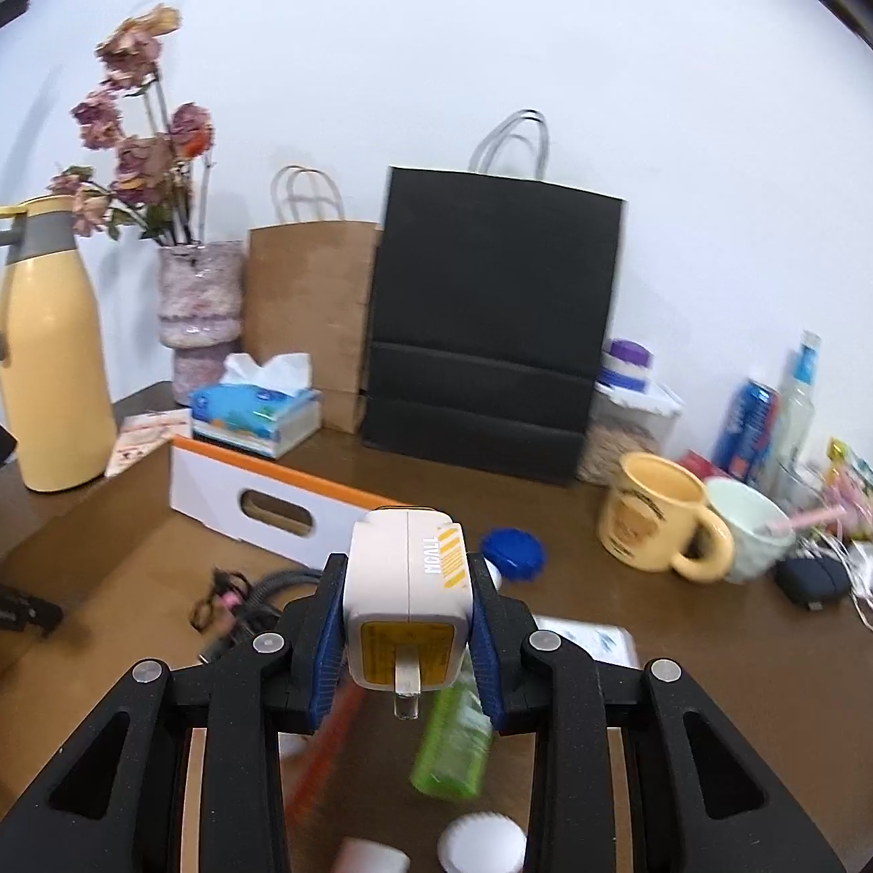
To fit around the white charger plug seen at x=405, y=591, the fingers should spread 31 mm.
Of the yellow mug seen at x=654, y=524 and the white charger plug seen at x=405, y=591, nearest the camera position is the white charger plug.
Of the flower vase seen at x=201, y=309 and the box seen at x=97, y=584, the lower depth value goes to the box.
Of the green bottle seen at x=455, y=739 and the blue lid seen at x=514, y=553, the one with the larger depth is the blue lid.
